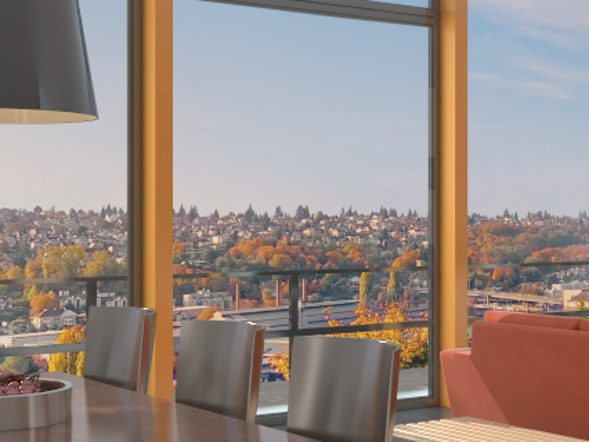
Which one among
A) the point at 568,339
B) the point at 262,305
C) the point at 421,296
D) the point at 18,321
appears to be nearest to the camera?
the point at 568,339

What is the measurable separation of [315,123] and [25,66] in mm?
4557

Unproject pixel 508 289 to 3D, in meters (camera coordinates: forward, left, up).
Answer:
(8.78, -1.55, -0.50)

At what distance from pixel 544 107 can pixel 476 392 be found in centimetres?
359

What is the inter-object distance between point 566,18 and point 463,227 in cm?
196

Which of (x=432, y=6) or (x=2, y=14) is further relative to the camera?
(x=432, y=6)

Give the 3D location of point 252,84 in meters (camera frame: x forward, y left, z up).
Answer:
(7.66, 0.26, 0.84)

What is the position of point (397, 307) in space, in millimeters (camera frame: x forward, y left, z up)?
(8255, -697, -584)

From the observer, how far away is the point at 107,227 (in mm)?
7155

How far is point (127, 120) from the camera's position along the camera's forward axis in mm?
7215

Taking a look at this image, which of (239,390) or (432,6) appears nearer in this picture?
(239,390)

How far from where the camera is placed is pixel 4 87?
11.2 ft

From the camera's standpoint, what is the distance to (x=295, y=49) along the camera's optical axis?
7819 mm

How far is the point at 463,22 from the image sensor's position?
830cm

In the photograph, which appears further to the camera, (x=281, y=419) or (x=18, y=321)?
(x=281, y=419)

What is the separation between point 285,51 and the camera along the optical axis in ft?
25.5

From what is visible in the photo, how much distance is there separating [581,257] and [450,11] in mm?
2220

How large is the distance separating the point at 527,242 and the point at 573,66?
1.40 meters

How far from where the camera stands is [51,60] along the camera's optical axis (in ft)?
11.4

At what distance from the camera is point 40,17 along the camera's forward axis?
137 inches

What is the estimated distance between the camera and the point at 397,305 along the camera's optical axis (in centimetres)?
826

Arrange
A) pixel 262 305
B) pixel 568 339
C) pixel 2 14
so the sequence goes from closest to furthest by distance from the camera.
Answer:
pixel 2 14 → pixel 568 339 → pixel 262 305

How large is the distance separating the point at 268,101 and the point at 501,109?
76.3 inches
